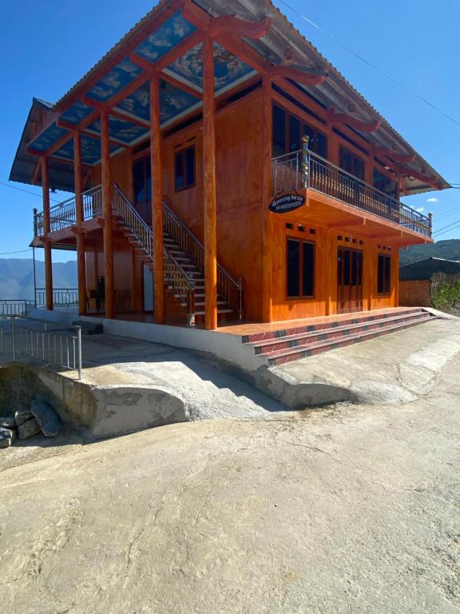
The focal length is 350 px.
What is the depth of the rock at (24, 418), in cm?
558.2
